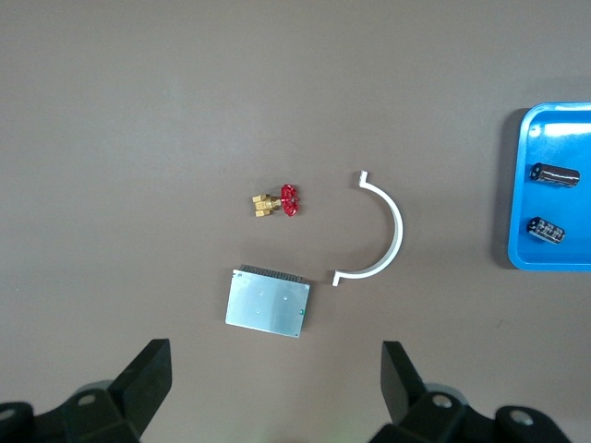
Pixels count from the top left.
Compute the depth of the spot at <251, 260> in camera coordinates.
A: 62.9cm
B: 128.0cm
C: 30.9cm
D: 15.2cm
A: 62.9cm
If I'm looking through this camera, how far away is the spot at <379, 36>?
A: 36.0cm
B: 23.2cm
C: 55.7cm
C: 55.7cm
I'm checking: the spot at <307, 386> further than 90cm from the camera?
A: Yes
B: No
B: No
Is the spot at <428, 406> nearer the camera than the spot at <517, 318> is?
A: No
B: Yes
B: Yes
